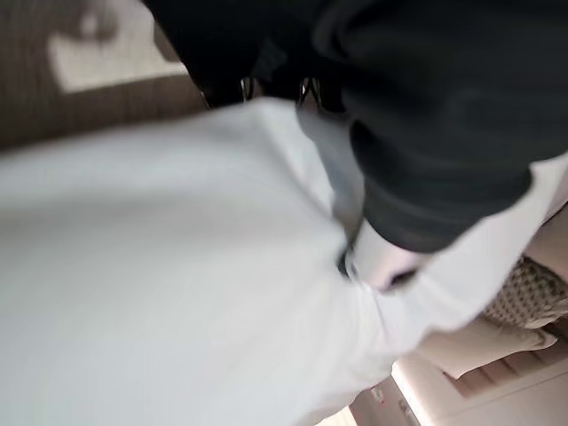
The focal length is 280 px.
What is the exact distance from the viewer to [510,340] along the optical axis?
0.91 meters

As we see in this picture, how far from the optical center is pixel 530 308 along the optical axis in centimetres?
79.6

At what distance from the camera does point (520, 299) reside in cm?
78.8
